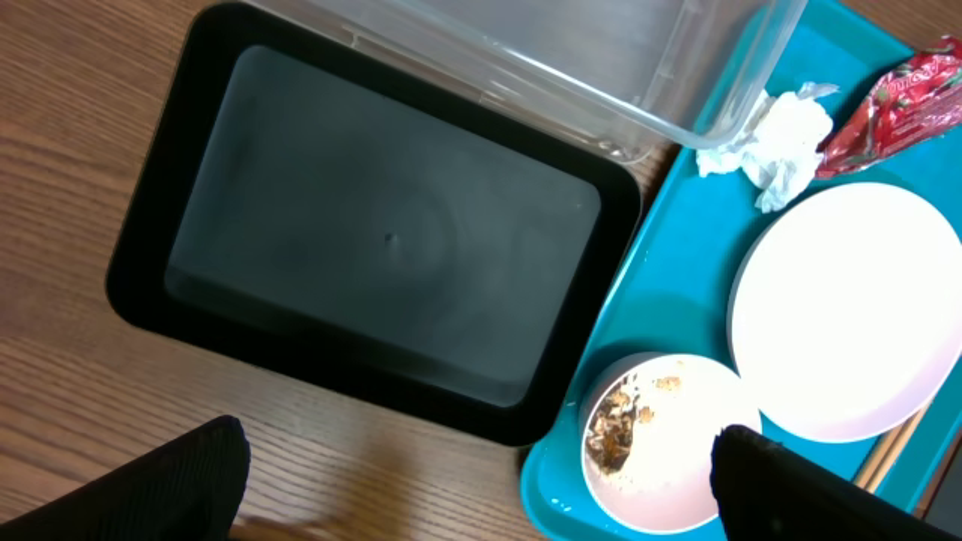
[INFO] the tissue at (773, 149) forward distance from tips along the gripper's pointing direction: 245 mm
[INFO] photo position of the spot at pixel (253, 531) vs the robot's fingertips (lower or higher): lower
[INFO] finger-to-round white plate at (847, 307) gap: 376 mm
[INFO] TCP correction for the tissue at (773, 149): 187 mm to the right, 6 mm up
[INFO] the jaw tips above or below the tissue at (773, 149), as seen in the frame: below
